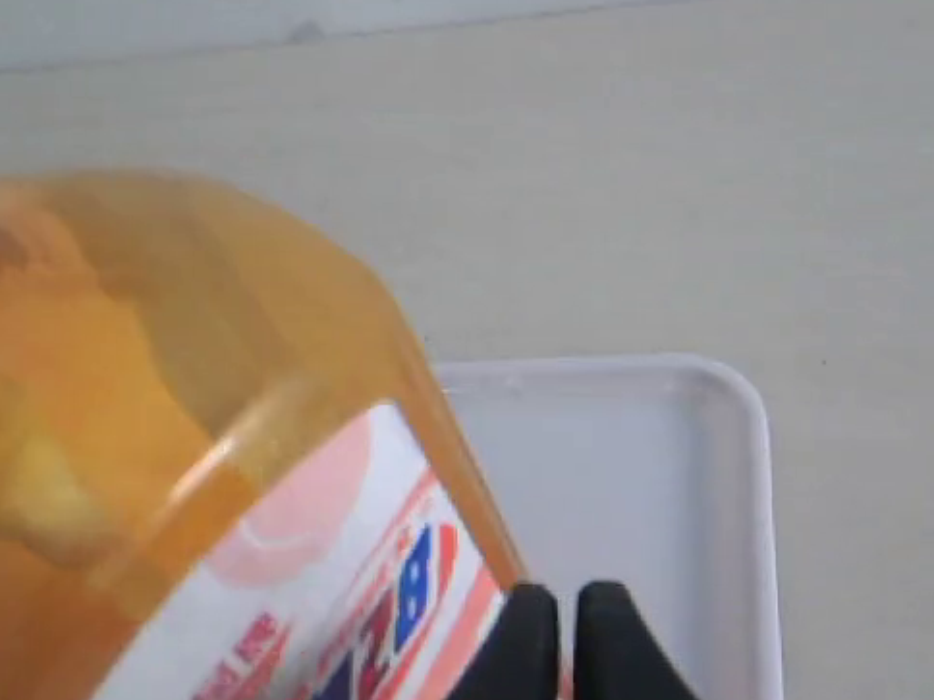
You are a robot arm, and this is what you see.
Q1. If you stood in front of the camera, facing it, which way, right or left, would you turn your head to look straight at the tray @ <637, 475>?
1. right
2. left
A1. 2

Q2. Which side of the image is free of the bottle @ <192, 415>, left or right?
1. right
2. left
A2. 1

